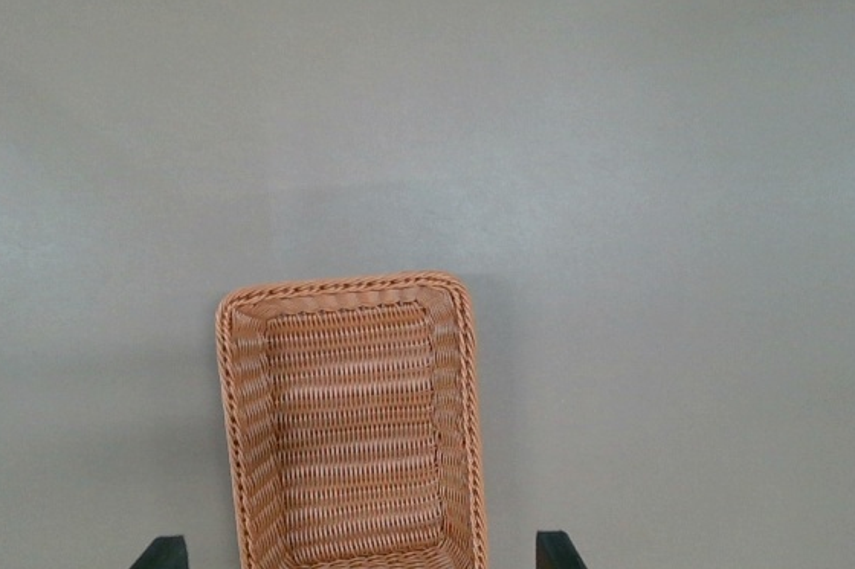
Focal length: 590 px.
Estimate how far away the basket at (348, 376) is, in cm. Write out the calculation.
Actual size ≈ 24.2 cm
Opposite edges: (231, 457), (478, 436)
Apparent size = √((478 − 231)² + (457 − 436)²) = 248 px
Distance = focal length × actual size ÷ apparent size = 590 × 24.2 ÷ 248 = 57.6 cm
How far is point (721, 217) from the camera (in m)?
0.622
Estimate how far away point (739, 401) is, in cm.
64.3
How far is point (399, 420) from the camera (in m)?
0.634
